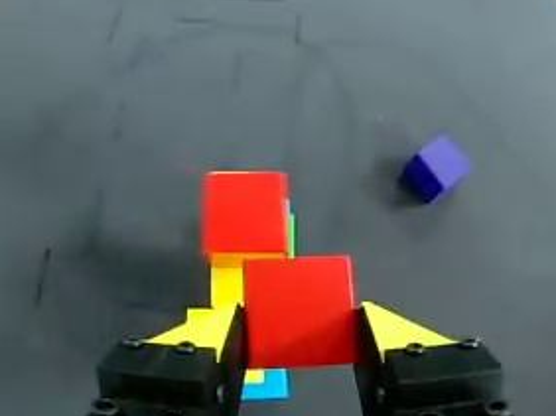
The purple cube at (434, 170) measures 45 mm across.
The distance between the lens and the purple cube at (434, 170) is 265 mm.
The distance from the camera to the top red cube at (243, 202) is 152 mm.
